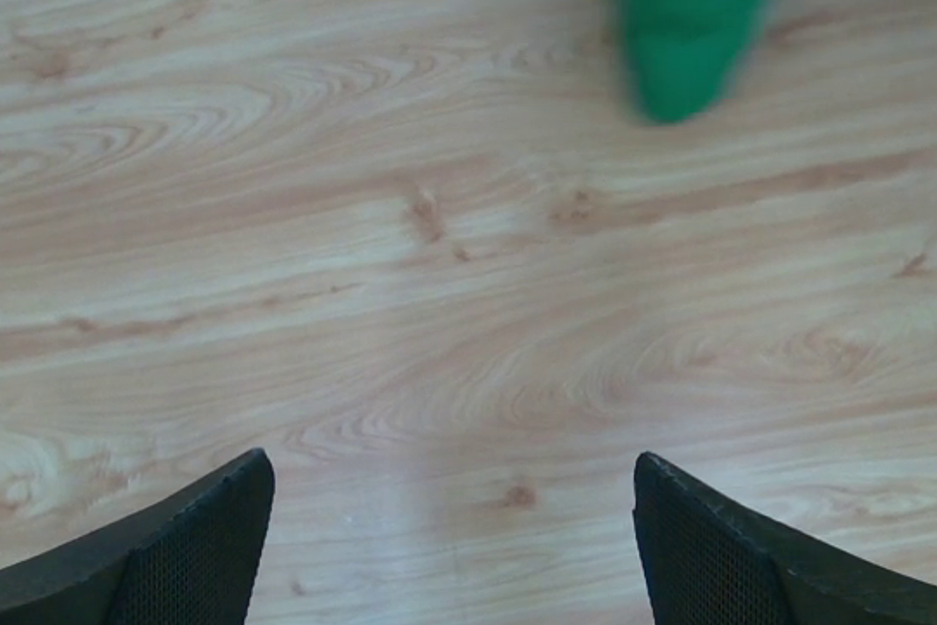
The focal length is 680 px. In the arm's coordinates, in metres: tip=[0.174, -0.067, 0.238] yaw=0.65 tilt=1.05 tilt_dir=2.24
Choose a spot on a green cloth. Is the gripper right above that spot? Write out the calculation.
Green cloth: pixel (693, 11)
Spot straight below the gripper: (467, 495)
Gap right in the image ≈ 0.117 m
Gap up in the image ≈ 0.249 m
Image right, in the arm's axes = (cos(yaw), sin(yaw)) = (cos(0.65), sin(0.65)) = (0.796, 0.605)
Image up, in the arm's axes = (-sin(yaw), cos(yaw)) = (-0.605, 0.796)
Move = gap right · image right + gap up · image up = 0.117 · (0.796, 0.605) + 0.249 · (-0.605, 0.796) = (-0.058, 0.269) m
Goal = tip + move = (0.174, -0.067) + (-0.058, 0.269) = (0.116, 0.202) m
Length of the move = √((-0.058)² + 0.269²) = 0.275 m
Lined up (within 0.02 m)? 0.275 ≥ 0.02, so no
